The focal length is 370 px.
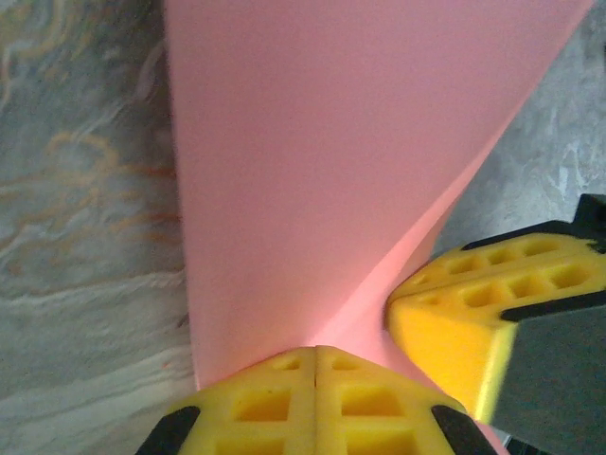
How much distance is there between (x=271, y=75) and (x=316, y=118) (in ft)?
0.052

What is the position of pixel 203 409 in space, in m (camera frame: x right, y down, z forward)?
(-0.018, 0.031, 0.063)

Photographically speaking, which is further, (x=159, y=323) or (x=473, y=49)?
(x=473, y=49)

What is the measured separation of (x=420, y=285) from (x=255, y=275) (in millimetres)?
66

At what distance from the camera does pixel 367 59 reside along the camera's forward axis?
0.310 feet

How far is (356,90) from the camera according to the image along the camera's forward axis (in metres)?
0.094

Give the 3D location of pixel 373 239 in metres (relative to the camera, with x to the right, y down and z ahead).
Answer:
(0.020, 0.003, 0.112)

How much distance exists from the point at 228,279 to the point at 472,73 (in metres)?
0.122

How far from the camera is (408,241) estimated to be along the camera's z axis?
128mm

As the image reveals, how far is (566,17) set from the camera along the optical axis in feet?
0.692

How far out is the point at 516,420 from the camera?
103mm

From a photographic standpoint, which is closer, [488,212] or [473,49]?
[473,49]

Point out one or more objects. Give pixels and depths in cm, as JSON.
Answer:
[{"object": "paper", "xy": [312, 142], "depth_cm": 8.7}]

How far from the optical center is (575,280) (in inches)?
4.10

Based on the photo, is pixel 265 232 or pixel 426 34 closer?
pixel 265 232

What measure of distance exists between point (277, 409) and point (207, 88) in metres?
0.062

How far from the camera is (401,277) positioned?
12.9cm

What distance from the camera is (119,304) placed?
0.064 m
